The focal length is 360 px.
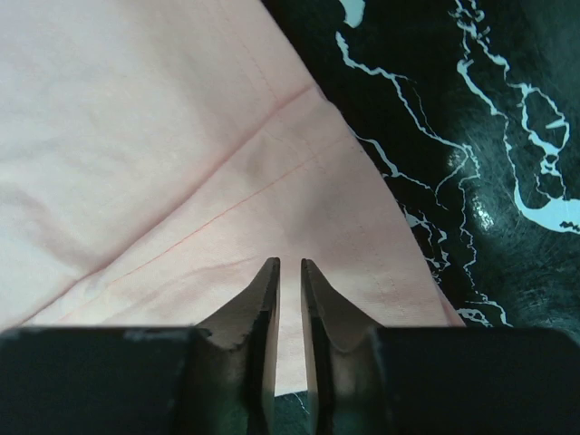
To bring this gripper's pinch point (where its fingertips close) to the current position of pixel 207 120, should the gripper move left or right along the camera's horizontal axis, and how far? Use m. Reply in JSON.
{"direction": "left", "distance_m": 0.036}

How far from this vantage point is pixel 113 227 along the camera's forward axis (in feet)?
0.654

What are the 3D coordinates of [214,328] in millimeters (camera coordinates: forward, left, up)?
(78, 17, -24)

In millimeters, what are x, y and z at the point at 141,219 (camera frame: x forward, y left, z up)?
(191, 82, 1)

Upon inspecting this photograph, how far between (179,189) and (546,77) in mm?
155

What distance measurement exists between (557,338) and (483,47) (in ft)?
0.372

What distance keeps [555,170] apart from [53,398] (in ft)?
0.493

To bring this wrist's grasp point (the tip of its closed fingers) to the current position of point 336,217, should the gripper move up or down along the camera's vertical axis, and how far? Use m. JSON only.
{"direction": "up", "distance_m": 0.021}

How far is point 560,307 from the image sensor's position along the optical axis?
142 mm

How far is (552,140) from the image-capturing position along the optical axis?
12.1cm

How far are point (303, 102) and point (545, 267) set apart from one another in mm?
115

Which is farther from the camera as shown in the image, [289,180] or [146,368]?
[289,180]

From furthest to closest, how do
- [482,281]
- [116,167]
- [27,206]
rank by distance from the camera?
[27,206], [116,167], [482,281]

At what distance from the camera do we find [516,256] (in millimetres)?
139

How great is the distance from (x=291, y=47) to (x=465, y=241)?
0.103m

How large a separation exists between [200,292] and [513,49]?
0.172 metres

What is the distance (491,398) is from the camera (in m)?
0.030

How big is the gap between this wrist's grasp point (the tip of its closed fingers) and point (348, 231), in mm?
29

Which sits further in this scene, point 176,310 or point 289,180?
point 176,310

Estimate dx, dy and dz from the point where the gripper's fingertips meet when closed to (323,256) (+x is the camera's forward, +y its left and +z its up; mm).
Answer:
(11, -15, 3)

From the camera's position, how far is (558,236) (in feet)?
0.432

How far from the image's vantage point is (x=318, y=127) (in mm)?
140

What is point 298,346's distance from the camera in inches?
7.53

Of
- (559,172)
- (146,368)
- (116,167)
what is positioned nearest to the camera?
(146,368)

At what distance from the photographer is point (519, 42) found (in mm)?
113

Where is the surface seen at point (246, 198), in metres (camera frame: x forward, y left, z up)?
(0.160, 0.021, 0.011)

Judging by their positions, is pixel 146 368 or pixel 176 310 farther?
pixel 176 310
